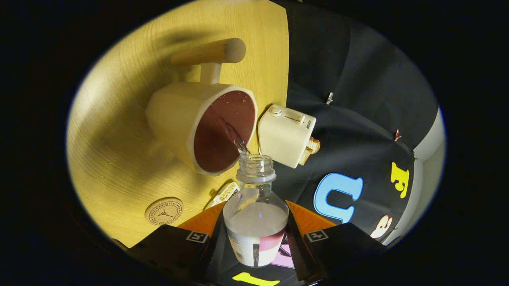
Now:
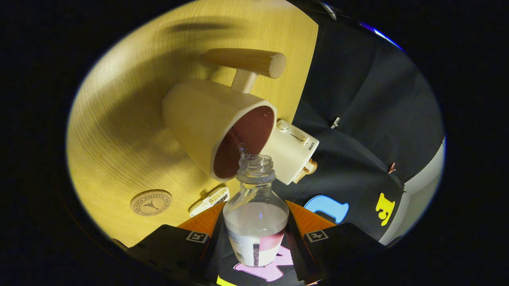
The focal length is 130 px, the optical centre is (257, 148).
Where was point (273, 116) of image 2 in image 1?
[251, 100]
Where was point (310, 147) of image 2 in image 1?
[308, 125]
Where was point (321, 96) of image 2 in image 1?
[308, 75]
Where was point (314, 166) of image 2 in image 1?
[317, 144]
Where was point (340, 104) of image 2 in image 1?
[329, 80]
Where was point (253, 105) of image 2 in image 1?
[220, 92]
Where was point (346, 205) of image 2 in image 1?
[359, 179]
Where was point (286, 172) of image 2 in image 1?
[289, 157]
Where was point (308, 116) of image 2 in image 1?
[301, 96]
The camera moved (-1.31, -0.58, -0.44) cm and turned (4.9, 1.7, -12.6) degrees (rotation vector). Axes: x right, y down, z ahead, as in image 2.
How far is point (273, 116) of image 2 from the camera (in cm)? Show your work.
In image 1: (251, 100)
Lens distortion: too large to triangulate
Depth by eye: about 11.2 cm
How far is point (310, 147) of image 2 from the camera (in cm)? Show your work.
In image 1: (308, 125)
Lens distortion: small
Without the rotation = (308, 125) rotated by (-4.9, -1.7, 12.6) degrees = (306, 147)
Disparity in x = 306 - 310 = -4 px, too small to triangulate
Depth by eye: about 35.8 cm
